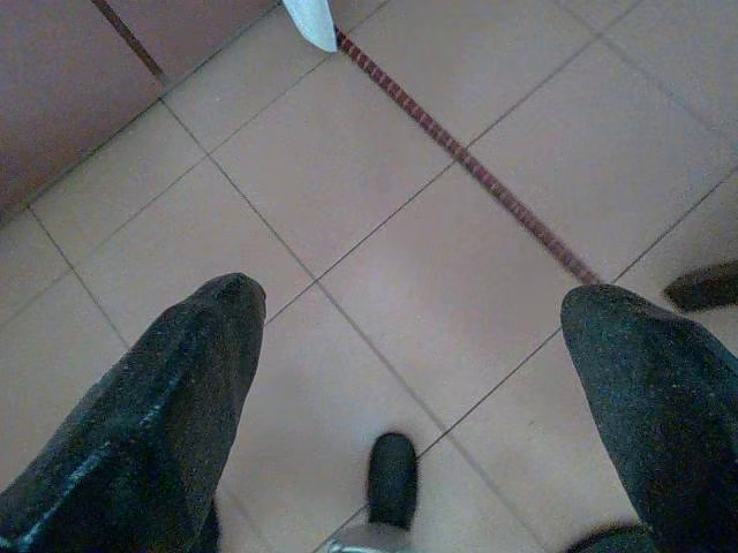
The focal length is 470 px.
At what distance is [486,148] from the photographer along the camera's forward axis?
74.8cm

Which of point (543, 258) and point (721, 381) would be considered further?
point (543, 258)

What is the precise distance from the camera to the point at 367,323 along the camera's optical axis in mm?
701

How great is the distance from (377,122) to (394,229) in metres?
0.186

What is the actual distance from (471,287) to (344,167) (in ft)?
0.912

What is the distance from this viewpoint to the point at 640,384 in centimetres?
7.4

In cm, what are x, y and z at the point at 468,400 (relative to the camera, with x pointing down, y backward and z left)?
(18.5, -66.0, -13.9)

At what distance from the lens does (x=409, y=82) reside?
785 millimetres

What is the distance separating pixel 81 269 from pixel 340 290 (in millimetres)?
424

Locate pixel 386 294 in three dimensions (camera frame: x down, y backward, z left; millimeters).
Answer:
(38, -708, -25)

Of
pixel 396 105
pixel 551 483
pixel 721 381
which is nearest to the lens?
pixel 721 381

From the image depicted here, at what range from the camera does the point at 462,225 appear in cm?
71.6

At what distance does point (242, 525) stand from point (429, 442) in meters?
0.290

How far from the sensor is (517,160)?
743 millimetres

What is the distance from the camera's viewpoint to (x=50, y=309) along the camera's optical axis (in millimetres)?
737

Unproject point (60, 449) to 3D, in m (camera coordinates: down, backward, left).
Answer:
(0.022, -0.057, 0.038)

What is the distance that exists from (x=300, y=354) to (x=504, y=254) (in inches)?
13.38

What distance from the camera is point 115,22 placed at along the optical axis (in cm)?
71.1

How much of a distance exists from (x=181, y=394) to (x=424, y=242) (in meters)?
0.667

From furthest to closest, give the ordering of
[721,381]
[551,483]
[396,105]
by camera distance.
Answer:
[396,105]
[551,483]
[721,381]

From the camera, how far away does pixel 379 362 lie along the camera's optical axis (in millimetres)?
687

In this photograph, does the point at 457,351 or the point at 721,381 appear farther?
the point at 457,351

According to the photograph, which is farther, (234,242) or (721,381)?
(234,242)
